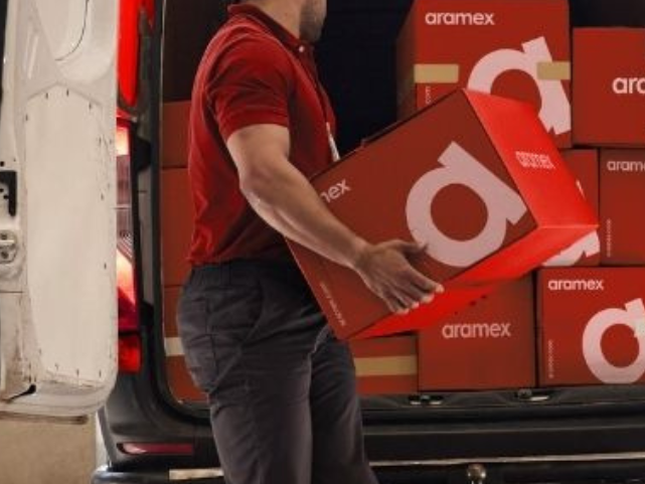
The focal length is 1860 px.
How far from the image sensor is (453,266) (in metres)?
3.77

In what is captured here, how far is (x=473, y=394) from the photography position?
4.83 metres

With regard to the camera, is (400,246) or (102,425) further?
(102,425)

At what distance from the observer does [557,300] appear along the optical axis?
4884mm

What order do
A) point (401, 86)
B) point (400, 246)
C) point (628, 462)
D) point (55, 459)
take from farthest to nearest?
point (55, 459) → point (401, 86) → point (628, 462) → point (400, 246)

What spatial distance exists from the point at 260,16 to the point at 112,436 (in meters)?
1.14

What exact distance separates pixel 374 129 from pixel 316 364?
2754 millimetres

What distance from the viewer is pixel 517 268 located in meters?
3.95

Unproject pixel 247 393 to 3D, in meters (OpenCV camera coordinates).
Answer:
(-0.16, 0.32, 3.89)

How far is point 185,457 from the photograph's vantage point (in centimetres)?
449

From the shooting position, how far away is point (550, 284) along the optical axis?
16.1 feet

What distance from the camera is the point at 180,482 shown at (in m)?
4.41

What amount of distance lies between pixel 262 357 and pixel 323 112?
0.58 metres

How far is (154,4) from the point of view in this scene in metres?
4.63

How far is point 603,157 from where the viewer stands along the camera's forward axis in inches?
196

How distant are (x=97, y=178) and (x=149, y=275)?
319 millimetres

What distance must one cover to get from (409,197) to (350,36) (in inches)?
118

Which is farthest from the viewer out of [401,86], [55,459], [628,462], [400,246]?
[55,459]

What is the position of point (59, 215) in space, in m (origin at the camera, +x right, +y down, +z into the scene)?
(-0.59, -0.06, 4.28)

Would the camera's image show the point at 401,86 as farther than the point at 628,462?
Yes

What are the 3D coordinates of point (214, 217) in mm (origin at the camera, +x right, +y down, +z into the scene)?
(-225, -50, 3986)

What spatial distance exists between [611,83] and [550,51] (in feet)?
0.60

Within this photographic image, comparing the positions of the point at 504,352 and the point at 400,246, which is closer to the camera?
the point at 400,246
